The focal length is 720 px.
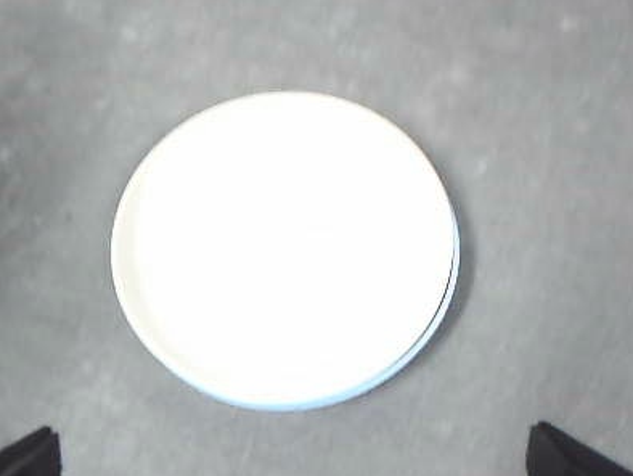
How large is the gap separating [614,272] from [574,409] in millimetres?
89

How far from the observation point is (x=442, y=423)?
39.8 centimetres

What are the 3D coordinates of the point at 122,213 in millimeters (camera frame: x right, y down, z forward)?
(-127, -16, 471)

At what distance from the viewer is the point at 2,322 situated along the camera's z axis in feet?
1.486

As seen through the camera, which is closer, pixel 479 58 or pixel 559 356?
pixel 559 356

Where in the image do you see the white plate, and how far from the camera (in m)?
(285, 245), 0.461 m

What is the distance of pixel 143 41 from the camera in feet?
1.857

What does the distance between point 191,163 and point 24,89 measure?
16.4cm

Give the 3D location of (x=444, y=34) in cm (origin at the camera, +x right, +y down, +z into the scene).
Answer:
(9.3, -14.8, 54.1)

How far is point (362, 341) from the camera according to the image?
41.8 cm

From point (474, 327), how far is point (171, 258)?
0.628 feet

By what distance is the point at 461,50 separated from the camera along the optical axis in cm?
53.2

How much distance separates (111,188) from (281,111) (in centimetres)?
12.9

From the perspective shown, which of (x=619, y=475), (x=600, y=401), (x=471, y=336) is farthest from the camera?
(x=471, y=336)

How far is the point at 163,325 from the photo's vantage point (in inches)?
16.84

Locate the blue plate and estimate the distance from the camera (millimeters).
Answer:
(445, 291), 414 millimeters

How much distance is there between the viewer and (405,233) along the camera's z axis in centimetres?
45.1

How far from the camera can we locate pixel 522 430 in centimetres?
39.2

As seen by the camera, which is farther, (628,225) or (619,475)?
(628,225)
